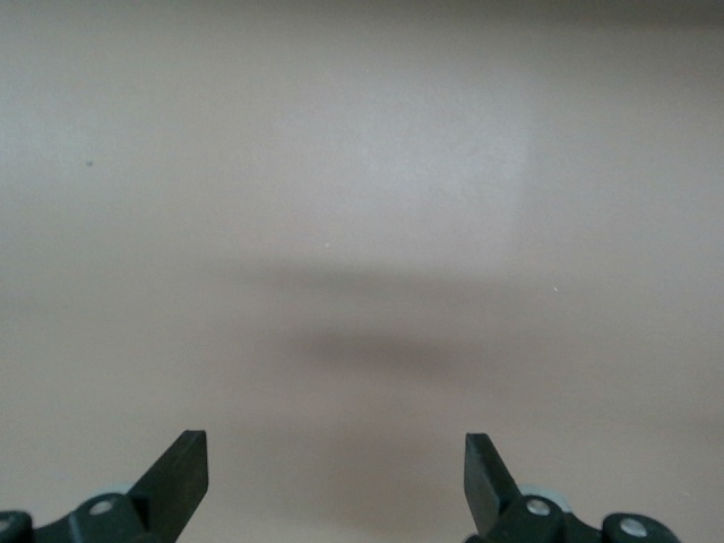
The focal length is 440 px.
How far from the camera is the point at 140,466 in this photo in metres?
0.580

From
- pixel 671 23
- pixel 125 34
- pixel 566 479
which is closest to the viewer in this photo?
pixel 671 23

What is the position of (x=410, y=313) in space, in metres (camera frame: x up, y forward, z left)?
(-0.045, 0.526, -0.053)

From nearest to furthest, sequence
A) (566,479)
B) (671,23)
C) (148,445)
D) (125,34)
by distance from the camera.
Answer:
(671,23) < (125,34) < (566,479) < (148,445)

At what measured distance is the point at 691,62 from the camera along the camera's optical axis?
1.520ft

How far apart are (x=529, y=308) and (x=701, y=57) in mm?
320

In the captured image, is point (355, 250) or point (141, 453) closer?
point (355, 250)

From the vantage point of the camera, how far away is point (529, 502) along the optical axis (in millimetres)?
106

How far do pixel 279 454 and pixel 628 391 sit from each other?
43.6 centimetres

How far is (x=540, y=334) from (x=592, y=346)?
63 millimetres

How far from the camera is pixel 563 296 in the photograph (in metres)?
0.509

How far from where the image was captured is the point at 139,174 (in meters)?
0.528

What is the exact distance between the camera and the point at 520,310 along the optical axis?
0.515 m

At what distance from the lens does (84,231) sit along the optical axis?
0.543 meters

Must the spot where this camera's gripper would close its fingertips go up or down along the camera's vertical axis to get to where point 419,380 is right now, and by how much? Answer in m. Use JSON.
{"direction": "down", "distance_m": 0.065}

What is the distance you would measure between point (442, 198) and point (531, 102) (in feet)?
0.464

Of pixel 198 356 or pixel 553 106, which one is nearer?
pixel 553 106

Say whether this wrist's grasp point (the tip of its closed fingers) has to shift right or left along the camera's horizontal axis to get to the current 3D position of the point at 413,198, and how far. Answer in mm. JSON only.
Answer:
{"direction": "right", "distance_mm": 66}

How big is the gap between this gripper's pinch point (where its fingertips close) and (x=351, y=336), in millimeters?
371

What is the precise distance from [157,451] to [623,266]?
625mm

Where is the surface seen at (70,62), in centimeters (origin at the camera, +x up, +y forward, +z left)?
(25.4, 51.6, 35.0)

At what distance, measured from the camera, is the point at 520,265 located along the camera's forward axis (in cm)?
50.8

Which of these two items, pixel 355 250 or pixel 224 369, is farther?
pixel 224 369

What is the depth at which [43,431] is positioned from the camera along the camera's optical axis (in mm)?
585

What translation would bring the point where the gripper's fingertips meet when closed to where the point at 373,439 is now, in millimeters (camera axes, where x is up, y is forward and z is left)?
(-143, 387, -21)

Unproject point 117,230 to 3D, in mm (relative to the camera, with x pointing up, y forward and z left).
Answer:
(57, 540, 308)

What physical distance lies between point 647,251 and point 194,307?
54.1 centimetres
